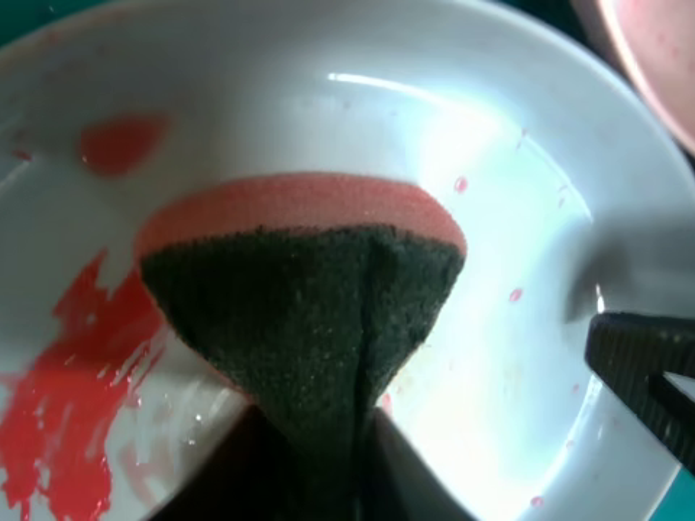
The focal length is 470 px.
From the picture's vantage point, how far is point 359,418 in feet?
0.257

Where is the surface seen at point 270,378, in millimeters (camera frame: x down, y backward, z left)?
(19, -74, 12)

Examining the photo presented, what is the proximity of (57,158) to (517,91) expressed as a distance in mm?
82

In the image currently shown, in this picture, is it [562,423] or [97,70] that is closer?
[97,70]

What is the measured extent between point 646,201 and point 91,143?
0.107m

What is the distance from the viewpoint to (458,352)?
116mm

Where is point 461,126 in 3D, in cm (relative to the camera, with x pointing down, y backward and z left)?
(-2.6, -9.2, -2.2)

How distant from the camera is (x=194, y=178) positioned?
0.279 feet

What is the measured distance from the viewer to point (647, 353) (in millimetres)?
98

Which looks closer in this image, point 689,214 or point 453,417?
point 689,214

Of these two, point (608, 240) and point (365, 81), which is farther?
point (608, 240)

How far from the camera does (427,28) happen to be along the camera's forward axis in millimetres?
74

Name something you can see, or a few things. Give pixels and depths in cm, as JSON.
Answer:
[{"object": "light blue plate", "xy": [545, 217], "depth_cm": 10.5}]

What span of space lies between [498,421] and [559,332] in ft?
0.095

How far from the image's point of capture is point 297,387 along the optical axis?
0.075 meters

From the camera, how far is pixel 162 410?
101mm

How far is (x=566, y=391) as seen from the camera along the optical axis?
129 millimetres
